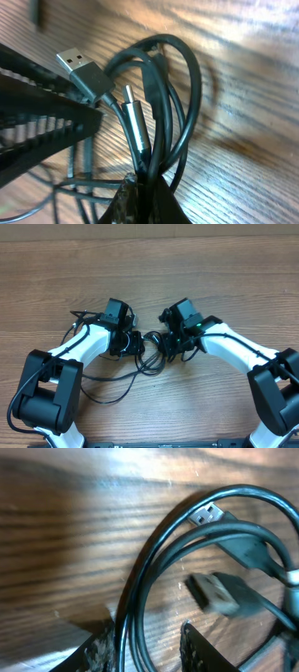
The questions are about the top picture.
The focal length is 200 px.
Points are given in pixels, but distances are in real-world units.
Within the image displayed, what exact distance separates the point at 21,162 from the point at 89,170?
0.222 feet

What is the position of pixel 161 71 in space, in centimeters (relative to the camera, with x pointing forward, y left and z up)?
(10.5, -0.6, 2.1)

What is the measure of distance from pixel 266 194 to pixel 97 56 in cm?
13.6

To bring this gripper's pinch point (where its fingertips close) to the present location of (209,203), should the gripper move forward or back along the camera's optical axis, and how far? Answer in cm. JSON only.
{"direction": "forward", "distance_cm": 2.6}

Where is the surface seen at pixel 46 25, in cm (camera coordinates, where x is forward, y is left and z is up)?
(16.8, 8.6, 7.2)

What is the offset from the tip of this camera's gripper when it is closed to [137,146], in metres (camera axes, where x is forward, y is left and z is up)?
(0.000, 0.006, 0.018)

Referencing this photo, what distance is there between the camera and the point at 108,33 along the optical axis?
13.9 centimetres

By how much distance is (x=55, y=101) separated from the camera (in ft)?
0.34

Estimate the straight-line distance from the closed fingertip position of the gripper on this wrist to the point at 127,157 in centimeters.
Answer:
5.4

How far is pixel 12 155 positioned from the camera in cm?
10.5

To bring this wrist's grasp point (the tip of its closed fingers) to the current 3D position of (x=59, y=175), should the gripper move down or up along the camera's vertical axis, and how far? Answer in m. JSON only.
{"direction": "down", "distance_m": 0.025}

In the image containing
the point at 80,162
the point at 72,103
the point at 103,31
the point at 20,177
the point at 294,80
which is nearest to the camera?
the point at 294,80

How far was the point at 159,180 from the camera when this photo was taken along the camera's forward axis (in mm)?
85

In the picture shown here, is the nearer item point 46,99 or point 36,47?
point 46,99

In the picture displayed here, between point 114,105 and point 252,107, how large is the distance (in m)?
0.07

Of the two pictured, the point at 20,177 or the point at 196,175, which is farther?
the point at 20,177

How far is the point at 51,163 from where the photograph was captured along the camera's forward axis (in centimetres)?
19.1

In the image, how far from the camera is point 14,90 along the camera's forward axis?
3.40 inches

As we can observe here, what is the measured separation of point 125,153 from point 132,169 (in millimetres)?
12

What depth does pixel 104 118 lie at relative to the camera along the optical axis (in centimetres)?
15.2

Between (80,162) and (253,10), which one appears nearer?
(253,10)

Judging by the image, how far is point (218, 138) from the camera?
0.371 feet

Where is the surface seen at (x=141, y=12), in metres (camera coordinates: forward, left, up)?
(0.125, 0.005, 0.062)

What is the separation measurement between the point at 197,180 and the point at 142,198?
0.06 metres

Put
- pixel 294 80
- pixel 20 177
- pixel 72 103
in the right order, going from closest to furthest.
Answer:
pixel 294 80 < pixel 72 103 < pixel 20 177

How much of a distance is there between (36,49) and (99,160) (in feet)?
0.37

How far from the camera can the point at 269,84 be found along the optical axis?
0.10 meters
